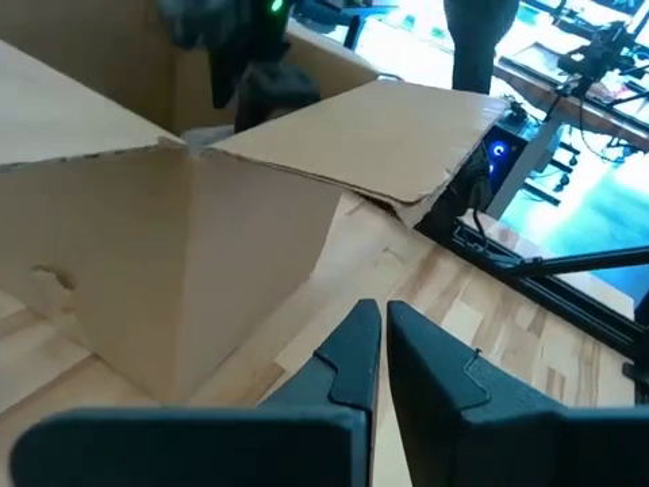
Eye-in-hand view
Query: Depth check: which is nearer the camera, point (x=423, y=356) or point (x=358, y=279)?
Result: Point (x=423, y=356).
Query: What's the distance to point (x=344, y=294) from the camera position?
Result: 58.2 cm.
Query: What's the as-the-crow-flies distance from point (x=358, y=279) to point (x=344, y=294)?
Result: 4.0 cm.
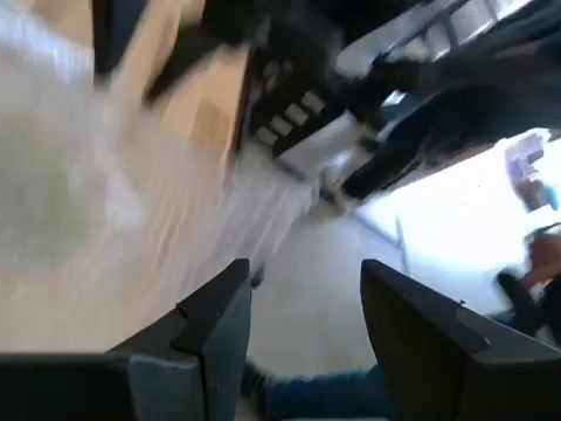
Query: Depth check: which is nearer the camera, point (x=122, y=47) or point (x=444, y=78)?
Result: Point (x=122, y=47).
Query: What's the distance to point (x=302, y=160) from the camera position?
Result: 204.5 cm.
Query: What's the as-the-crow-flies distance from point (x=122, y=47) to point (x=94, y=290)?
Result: 17.1 cm.
